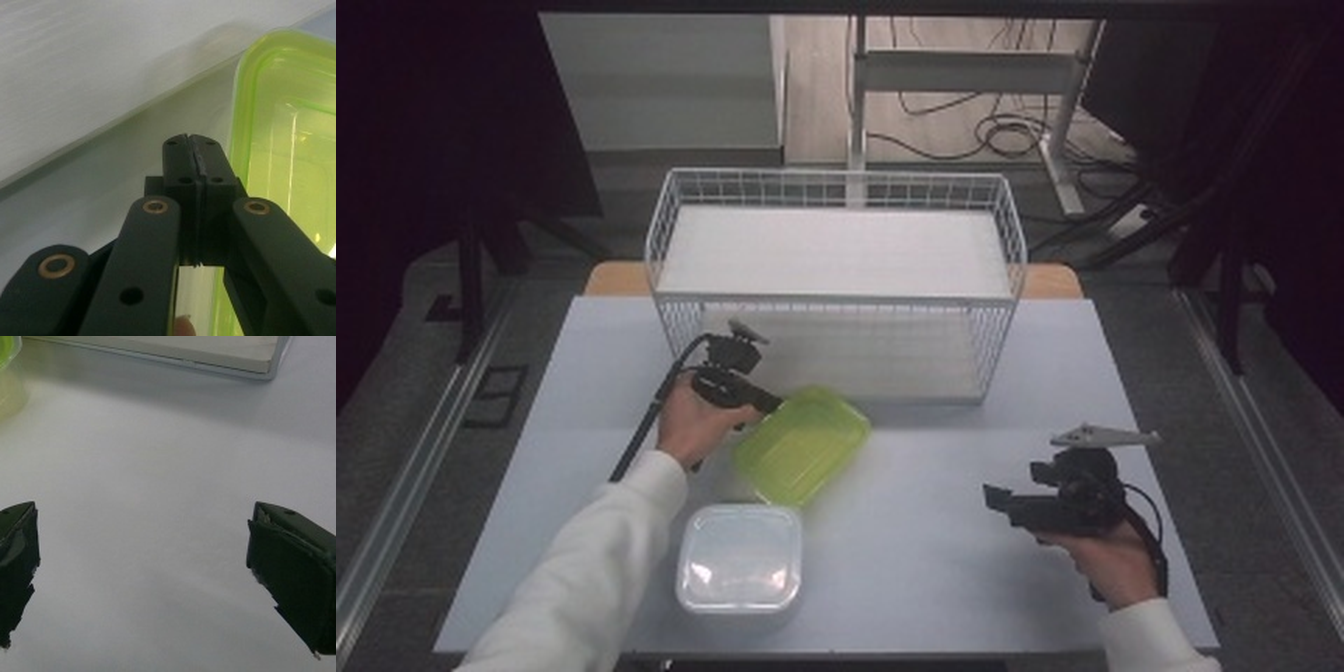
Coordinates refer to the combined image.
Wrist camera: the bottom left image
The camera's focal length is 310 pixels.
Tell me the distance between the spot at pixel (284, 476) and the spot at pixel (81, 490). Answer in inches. 4.8 inches
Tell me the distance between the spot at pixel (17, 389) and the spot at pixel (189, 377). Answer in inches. 5.8 inches
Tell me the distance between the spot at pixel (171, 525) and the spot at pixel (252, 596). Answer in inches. 2.2 inches
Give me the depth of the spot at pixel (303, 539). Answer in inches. It's roughly 3.2 inches from the lens.
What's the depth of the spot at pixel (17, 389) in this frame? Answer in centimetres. Approximately 24.6 centimetres.
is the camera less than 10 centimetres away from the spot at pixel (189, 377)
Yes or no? no
